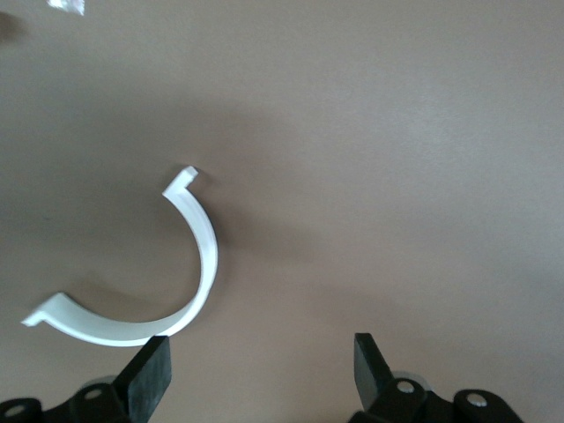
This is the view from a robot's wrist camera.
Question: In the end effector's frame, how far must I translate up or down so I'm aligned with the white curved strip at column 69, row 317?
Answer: 3.8 cm down

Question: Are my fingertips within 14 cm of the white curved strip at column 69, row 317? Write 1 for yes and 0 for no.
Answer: 0

